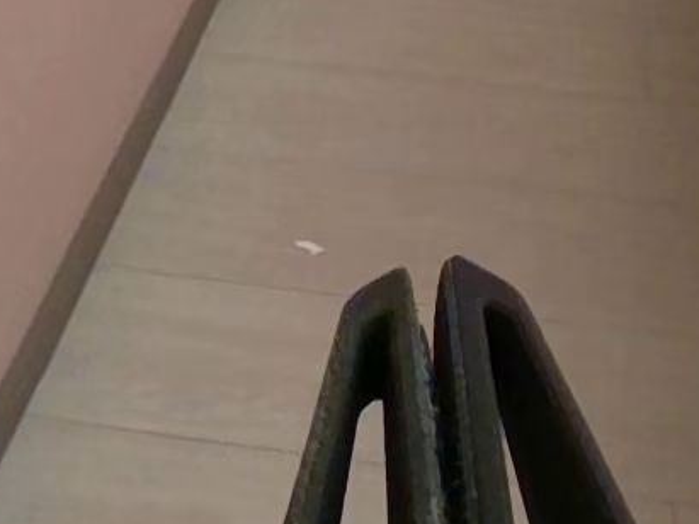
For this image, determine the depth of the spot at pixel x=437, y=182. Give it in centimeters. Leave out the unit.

122

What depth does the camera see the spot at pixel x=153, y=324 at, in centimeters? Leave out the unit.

105

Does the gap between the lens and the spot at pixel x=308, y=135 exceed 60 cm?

Yes.

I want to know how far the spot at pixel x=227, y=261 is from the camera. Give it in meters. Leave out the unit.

1.12

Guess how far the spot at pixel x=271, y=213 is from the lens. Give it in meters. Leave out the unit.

1.17

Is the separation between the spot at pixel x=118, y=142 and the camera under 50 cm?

No.

